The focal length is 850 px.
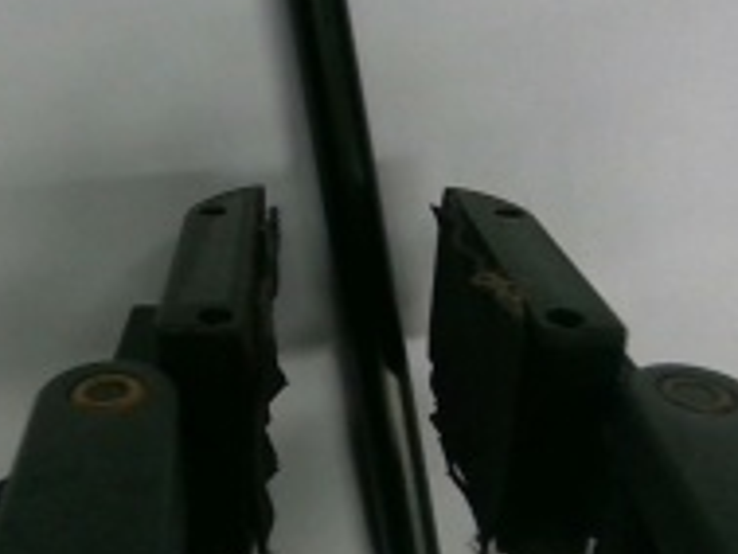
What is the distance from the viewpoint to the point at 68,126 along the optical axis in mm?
102

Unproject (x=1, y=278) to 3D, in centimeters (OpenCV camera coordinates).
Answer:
(-4.6, 0.0, 10.3)

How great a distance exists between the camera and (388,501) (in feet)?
0.383

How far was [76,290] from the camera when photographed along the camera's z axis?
0.345 feet

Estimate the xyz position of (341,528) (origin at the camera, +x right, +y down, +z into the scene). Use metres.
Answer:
(-0.004, 0.034, 0.118)

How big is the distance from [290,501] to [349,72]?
58mm

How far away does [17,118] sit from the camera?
0.101m

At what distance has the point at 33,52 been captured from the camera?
10.0 centimetres

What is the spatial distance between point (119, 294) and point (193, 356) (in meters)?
0.042

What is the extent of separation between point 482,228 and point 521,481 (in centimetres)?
2.6

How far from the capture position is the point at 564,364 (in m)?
0.073

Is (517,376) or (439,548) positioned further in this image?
(439,548)

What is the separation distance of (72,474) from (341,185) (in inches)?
2.41

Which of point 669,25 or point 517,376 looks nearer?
point 517,376

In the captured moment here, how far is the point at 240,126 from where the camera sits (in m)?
0.108

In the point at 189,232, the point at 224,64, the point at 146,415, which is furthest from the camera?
the point at 224,64

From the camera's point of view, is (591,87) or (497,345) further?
(591,87)

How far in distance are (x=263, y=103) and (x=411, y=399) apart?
44mm

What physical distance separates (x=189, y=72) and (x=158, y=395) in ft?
0.180

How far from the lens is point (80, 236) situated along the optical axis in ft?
0.343

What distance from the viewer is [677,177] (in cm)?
12.5

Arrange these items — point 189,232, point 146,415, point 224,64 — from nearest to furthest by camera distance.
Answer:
point 146,415, point 189,232, point 224,64

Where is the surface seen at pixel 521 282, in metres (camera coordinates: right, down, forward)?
(0.013, 0.000, 0.078)
